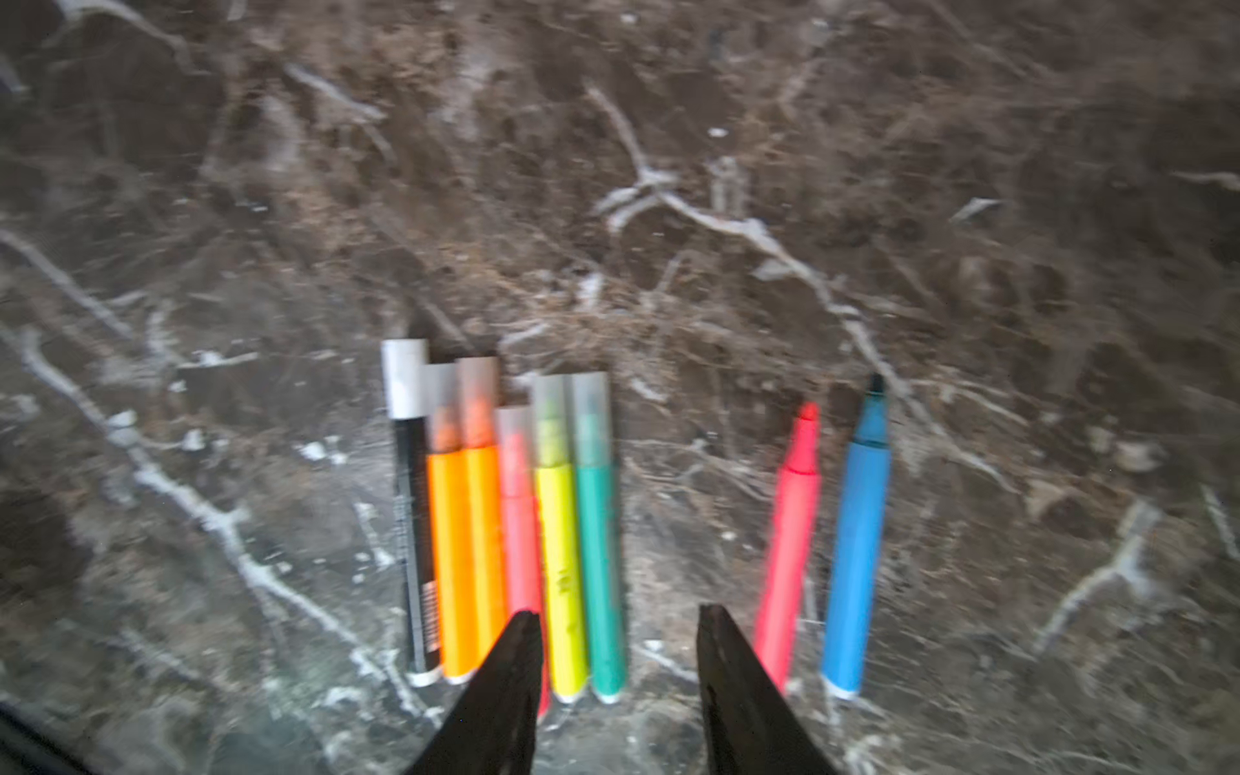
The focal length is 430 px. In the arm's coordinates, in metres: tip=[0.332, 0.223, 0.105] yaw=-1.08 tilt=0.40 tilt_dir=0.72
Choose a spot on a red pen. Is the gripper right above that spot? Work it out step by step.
Red pen: at (798, 482)
Going straight down, the gripper lands at: (641, 493)
Gap right in the picture ~ 0.061 m
Gap up in the picture ~ 0.010 m
Picture right, in the arm's axes = (cos(yaw), sin(yaw)) = (cos(-1.08), sin(-1.08)) = (0.471, -0.882)
Picture up, in the arm's axes = (-sin(yaw), cos(yaw)) = (0.882, 0.471)
Move = gap right * picture right + gap up * picture up = 0.061 * (0.471, -0.882) + 0.010 * (0.882, 0.471) = (0.038, -0.049) m
Goal = tip + move = (0.332, 0.223) + (0.038, -0.049) = (0.370, 0.174) m
Distance to move = sqrt(0.038**2 + (-0.049)**2) = 0.062 m
Lined up (within 0.02 m)? 0.062 >= 0.02, so no
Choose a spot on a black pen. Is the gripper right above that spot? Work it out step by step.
Black pen: at (402, 351)
Going straight down, the gripper lands at: (641, 493)
Gap right in the picture ~ -0.100 m
Gap up in the picture ~ 0.058 m
Picture right, in the arm's axes = (cos(yaw), sin(yaw)) = (cos(-1.08), sin(-1.08)) = (0.471, -0.882)
Picture up, in the arm's axes = (-sin(yaw), cos(yaw)) = (0.882, 0.471)
Move = gap right * picture right + gap up * picture up = -0.100 * (0.471, -0.882) + 0.058 * (0.882, 0.471) = (0.004, 0.116) m
Goal = tip + move = (0.332, 0.223) + (0.004, 0.116) = (0.336, 0.339) m
Distance to move = sqrt(0.004**2 + 0.116**2) = 0.116 m
Lined up (within 0.02 m)? 0.116 >= 0.02, so no
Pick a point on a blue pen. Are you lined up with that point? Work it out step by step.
Blue pen: at (859, 526)
Going straight down, the gripper lands at: (641, 493)
Gap right in the picture ~ 0.085 m
Gap up in the picture ~ -0.005 m
Picture right, in the arm's axes = (cos(yaw), sin(yaw)) = (cos(-1.08), sin(-1.08)) = (0.471, -0.882)
Picture up, in the arm's axes = (-sin(yaw), cos(yaw)) = (0.882, 0.471)
Move = gap right * picture right + gap up * picture up = 0.085 * (0.471, -0.882) + (-0.005) * (0.882, 0.471) = (0.036, -0.077) m
Goal = tip + move = (0.332, 0.223) + (0.036, -0.077) = (0.368, 0.146) m
Distance to move = sqrt(0.036**2 + (-0.077)**2) = 0.085 m
Lined up (within 0.02 m)? 0.085 >= 0.02, so no
